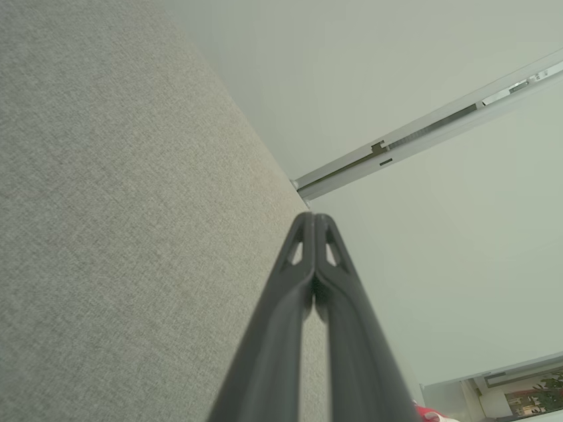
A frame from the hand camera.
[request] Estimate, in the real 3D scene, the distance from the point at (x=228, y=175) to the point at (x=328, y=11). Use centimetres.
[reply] Estimated: 54.0 cm.
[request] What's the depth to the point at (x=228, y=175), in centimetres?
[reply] 32.8 cm.
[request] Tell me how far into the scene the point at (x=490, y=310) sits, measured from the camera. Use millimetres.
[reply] About 1066 mm.
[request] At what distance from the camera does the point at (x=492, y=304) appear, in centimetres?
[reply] The camera is 104.9 cm from the point at (x=492, y=304).
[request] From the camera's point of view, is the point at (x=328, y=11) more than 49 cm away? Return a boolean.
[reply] True
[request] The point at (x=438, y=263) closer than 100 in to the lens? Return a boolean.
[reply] True
